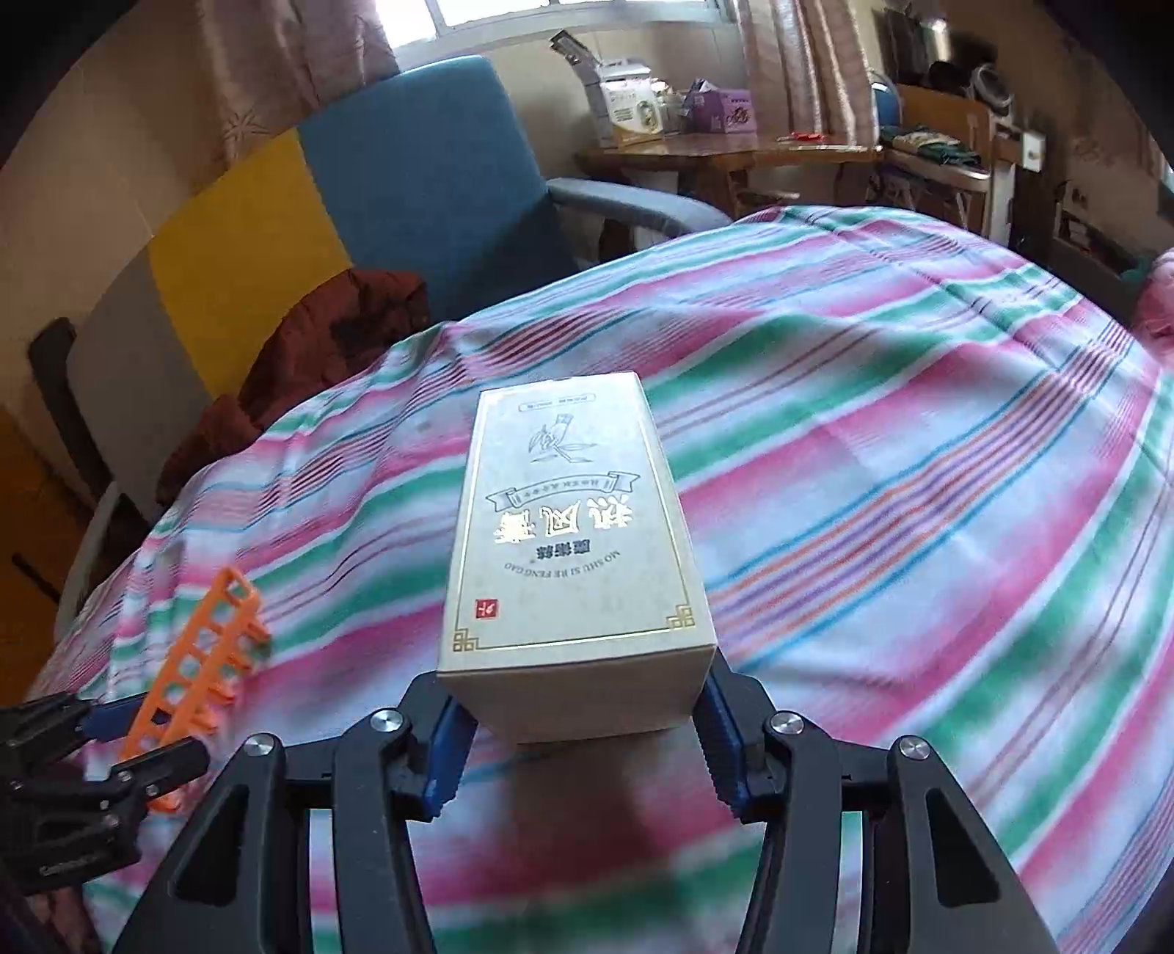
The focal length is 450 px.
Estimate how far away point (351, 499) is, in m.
0.208
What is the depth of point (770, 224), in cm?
31.4
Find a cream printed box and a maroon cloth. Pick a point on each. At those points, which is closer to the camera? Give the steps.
Cream printed box: at (577, 610), depth ≈ 8.3 cm
Maroon cloth: at (340, 329), depth ≈ 52.3 cm
Comparison: 8.3 < 52.3
Answer: cream printed box
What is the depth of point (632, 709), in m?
0.093
